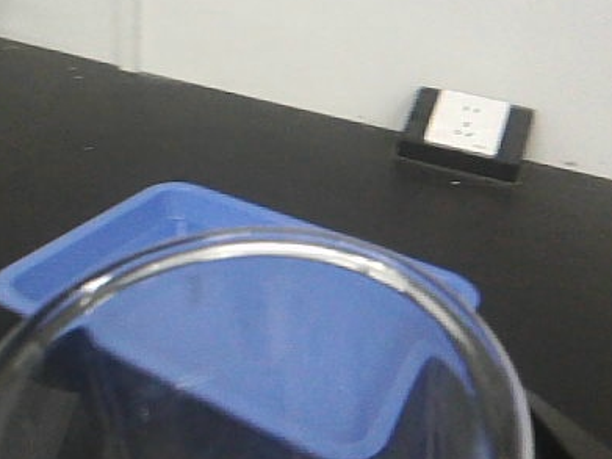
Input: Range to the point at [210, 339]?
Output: about 4.6 inches
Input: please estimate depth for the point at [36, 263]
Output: about 24.3 inches
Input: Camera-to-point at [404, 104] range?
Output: about 41.5 inches
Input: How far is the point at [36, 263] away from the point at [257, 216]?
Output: about 8.3 inches
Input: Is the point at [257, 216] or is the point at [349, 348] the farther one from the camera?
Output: the point at [257, 216]
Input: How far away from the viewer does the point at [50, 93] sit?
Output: about 40.7 inches
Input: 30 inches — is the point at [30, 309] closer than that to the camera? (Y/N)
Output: Y
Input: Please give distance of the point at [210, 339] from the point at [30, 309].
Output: about 18.9 inches
